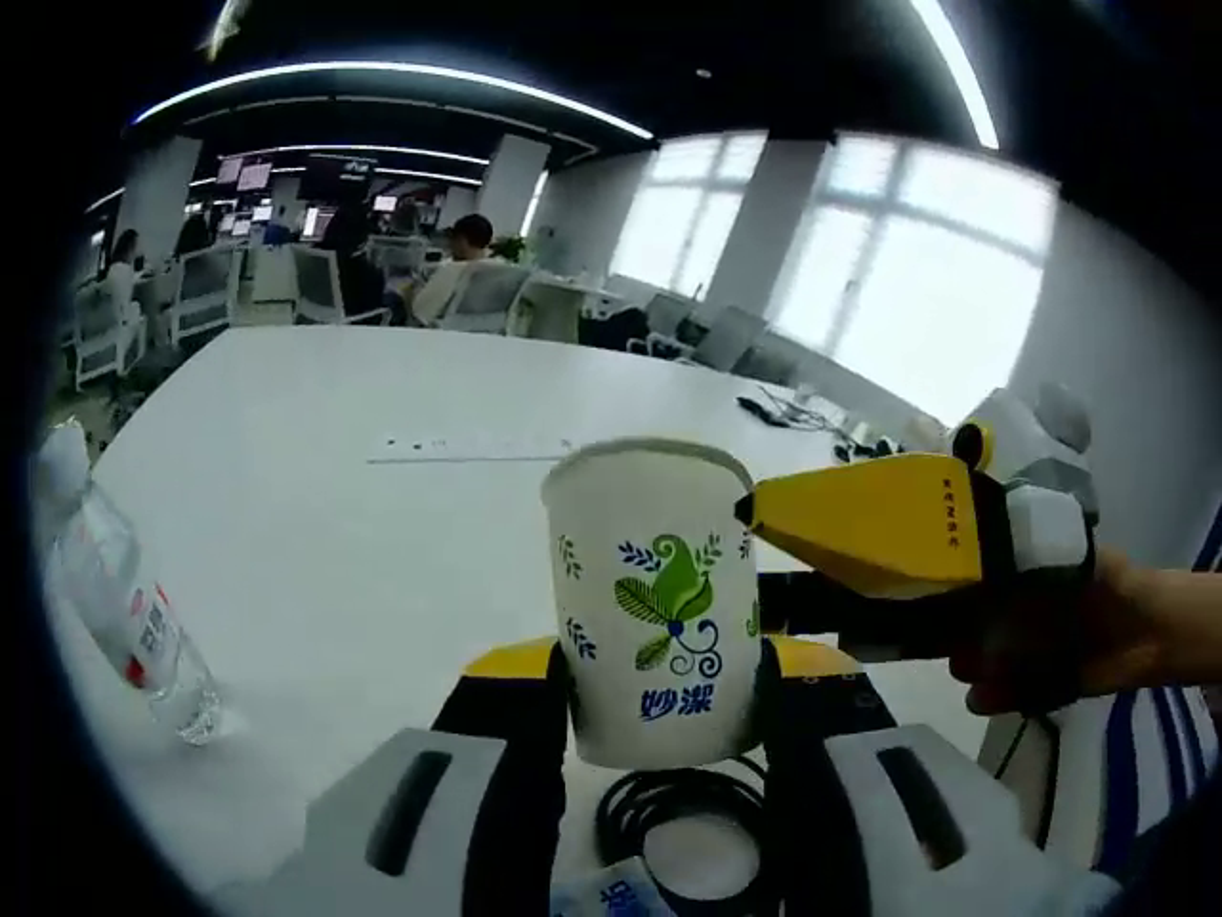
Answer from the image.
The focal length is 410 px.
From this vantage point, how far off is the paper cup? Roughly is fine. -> 92 millimetres
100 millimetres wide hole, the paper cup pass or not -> yes
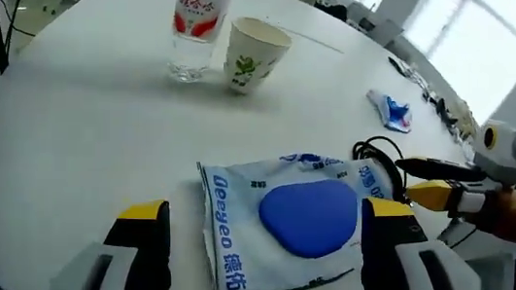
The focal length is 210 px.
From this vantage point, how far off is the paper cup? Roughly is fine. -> 207 millimetres
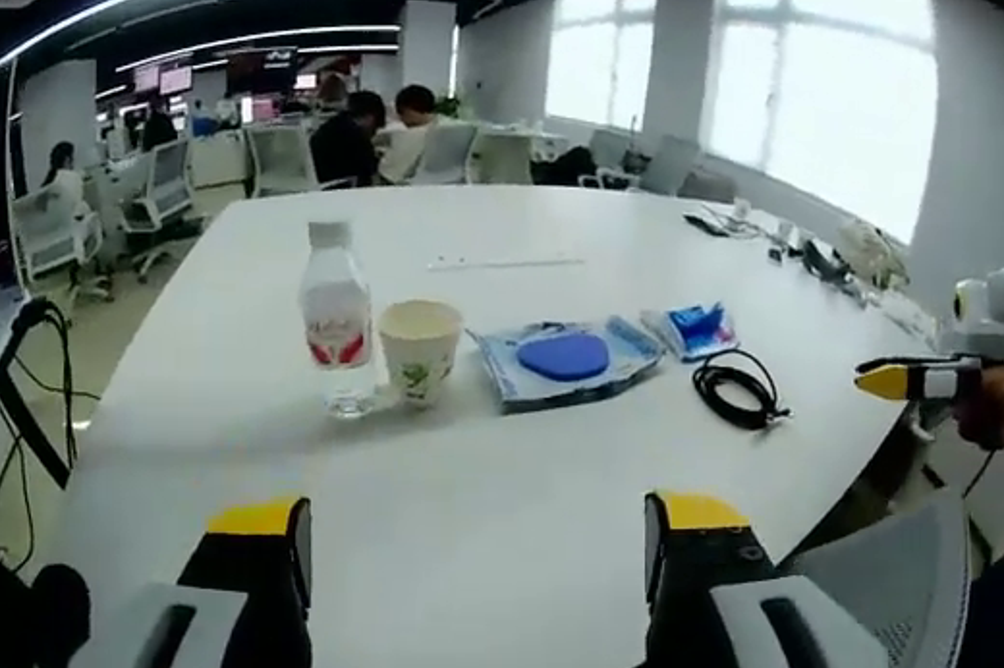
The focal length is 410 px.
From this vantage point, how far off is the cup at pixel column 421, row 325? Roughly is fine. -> 364 millimetres
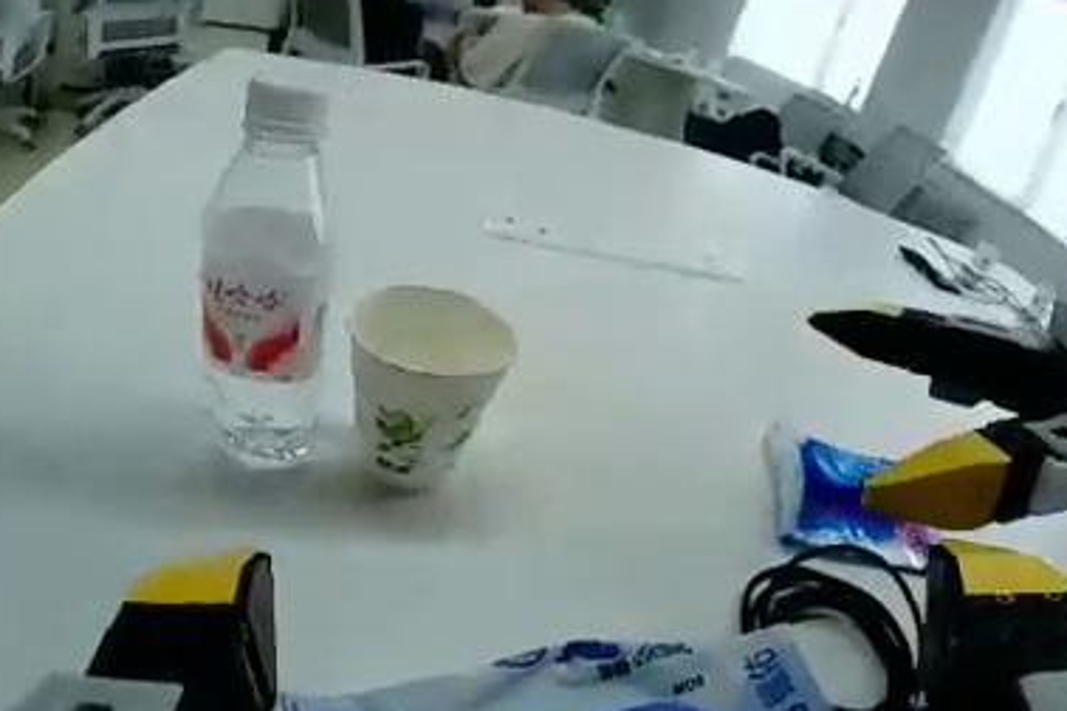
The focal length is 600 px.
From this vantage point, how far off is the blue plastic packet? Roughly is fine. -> 344 millimetres
